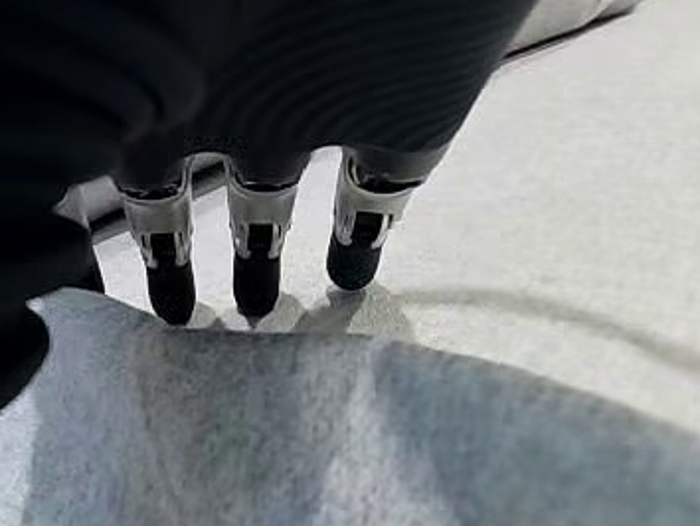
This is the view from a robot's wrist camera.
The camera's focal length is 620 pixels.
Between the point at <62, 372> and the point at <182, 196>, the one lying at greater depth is the point at <62, 372>.
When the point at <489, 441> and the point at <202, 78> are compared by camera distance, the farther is the point at <489, 441>.
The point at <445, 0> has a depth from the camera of 2.8 inches.
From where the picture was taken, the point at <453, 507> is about 4.5 inches away.
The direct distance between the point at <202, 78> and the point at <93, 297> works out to 4.9 inches.
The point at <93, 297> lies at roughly 6.9 inches from the camera.
